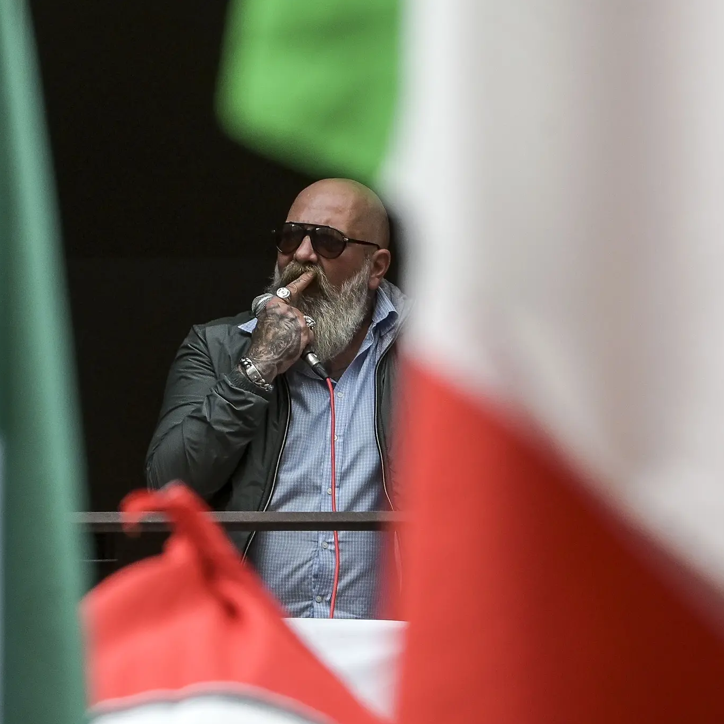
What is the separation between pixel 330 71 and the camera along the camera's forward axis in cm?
275

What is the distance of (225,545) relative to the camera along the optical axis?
20.9ft

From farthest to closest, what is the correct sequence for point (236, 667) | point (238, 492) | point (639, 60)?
point (238, 492) → point (236, 667) → point (639, 60)

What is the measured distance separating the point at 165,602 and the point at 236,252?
593 inches

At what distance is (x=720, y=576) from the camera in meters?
2.35

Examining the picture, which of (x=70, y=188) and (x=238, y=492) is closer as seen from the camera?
(x=238, y=492)

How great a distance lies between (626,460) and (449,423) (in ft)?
0.61

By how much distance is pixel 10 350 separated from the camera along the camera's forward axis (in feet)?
12.0

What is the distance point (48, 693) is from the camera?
11.5 feet

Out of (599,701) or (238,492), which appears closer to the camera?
(599,701)

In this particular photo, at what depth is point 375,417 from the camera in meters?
10.2

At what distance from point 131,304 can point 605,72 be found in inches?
726

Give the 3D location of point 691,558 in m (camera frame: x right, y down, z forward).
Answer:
(0.17, 0.10, 2.38)

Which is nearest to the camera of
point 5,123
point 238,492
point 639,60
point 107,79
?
point 639,60

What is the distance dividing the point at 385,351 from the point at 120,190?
35.0 feet

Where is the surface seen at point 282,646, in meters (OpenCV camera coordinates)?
(-0.11, 0.38, 5.94)

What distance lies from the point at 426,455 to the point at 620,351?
248mm

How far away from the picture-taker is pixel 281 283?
10.1 m

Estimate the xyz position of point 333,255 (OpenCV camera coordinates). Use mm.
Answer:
(-65, -242, 10171)

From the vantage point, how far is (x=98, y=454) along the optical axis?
66.0 feet

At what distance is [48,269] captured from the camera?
12.2 feet

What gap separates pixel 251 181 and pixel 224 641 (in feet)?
49.3

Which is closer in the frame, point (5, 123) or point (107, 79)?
point (5, 123)
